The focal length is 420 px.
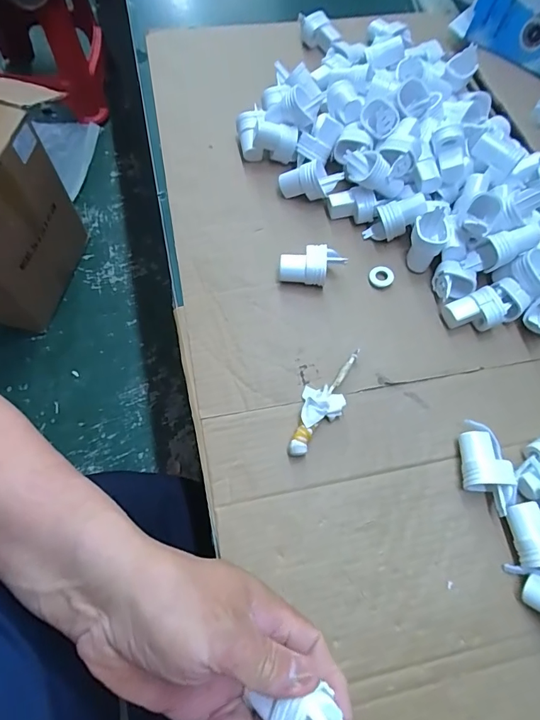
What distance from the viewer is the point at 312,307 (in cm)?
39.9

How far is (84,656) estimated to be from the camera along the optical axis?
0.222 metres

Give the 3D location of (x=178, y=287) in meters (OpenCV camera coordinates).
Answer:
(-0.087, -0.069, 0.402)

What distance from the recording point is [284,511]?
0.331 metres

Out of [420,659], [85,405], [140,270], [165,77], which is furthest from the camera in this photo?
[140,270]

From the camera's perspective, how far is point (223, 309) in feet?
1.299

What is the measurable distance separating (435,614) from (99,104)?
1.653 metres

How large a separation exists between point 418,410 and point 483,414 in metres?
0.056

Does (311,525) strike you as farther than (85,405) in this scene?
No

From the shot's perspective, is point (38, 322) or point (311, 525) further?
point (38, 322)

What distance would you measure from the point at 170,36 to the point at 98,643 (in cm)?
63.1

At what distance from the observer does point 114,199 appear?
1.325 m

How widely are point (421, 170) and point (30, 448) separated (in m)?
0.417

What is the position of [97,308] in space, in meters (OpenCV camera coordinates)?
(-0.478, -0.142, 1.176)

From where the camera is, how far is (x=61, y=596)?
230mm

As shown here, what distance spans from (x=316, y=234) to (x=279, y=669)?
35.9cm

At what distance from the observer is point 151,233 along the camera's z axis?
1270 millimetres

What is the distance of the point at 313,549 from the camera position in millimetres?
322

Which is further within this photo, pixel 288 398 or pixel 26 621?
pixel 288 398

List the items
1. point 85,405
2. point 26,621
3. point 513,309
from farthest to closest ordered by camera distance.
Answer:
point 85,405 > point 513,309 > point 26,621

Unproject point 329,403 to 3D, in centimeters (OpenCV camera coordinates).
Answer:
(5.0, 3.6, 35.3)

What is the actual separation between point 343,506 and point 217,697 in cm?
15.1

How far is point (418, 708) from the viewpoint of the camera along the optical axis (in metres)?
0.289
